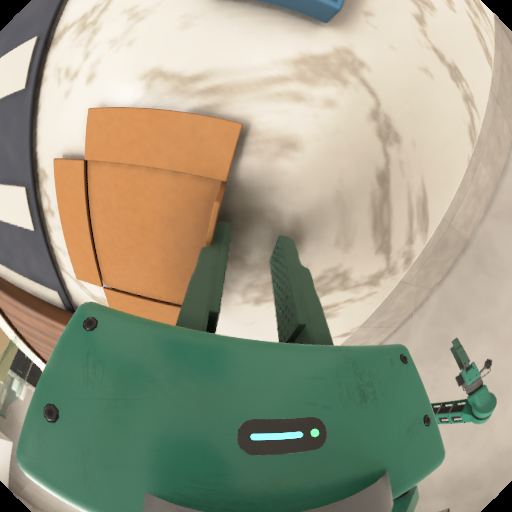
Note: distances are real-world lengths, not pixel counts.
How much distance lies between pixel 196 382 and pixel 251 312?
0.162m

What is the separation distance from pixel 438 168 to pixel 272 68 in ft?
0.486

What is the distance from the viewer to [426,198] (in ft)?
0.418

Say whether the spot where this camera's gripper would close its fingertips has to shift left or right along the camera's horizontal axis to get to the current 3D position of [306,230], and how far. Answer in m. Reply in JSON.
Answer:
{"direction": "right", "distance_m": 0.039}

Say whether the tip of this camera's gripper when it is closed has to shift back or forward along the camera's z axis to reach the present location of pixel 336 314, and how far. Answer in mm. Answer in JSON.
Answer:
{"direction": "forward", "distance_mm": 62}

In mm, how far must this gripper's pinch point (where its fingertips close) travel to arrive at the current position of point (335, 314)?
136

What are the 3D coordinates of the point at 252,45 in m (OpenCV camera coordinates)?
(-0.002, -0.114, 0.069)

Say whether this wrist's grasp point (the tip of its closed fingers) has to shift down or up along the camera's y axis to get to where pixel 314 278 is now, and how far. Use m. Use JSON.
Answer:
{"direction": "down", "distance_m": 0.035}

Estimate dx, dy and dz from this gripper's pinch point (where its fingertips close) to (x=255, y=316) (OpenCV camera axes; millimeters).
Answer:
(2, 76, 54)

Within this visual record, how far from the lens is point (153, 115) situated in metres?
0.084

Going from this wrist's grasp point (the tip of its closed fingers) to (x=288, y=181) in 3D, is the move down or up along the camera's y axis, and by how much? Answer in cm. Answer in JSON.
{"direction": "up", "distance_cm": 3.0}

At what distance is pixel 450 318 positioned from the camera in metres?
1.207

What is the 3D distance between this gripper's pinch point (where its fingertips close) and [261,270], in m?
0.033

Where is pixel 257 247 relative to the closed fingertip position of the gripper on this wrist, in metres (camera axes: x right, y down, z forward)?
(0.004, 0.010, 0.004)

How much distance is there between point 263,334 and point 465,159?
28.2 cm

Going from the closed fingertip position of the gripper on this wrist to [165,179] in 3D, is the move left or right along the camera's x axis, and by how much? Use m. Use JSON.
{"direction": "left", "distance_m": 0.052}

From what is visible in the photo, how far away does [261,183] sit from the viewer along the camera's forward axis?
0.121 m

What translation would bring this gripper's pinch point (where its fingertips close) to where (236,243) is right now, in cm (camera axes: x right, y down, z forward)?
(-1.1, 0.7, 0.1)

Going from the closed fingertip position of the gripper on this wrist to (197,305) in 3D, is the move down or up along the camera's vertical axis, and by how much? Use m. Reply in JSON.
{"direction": "down", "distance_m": 0.033}

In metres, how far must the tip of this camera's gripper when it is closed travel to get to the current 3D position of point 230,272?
0.038
